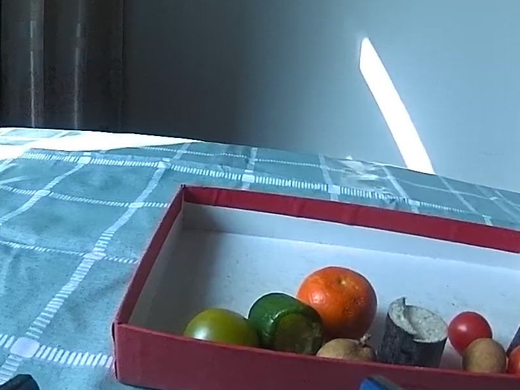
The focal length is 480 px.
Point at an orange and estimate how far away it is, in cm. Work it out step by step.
Location: (342, 294)
Opposite edges: (319, 269), (363, 334)
Apparent span = sqrt((363 - 319)^2 + (334 - 269)^2) = 78 px
True span: about 4.2 cm
Depth = focal length * true span / apparent span = 480 * 4.2 / 78 = 25.8 cm
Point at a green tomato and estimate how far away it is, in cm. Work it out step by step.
Location: (215, 323)
Opposite edges: (190, 321), (256, 330)
Apparent span = sqrt((256 - 190)^2 + (330 - 321)^2) = 67 px
True span: about 3.0 cm
Depth = focal length * true span / apparent span = 480 * 3.0 / 67 = 21.5 cm
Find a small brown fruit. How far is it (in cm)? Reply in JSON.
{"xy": [482, 355], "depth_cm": 21.9}
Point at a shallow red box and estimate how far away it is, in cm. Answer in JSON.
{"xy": [223, 247], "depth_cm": 35.0}
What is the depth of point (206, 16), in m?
1.150
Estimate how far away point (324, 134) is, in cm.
116.1
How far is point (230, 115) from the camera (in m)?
1.238
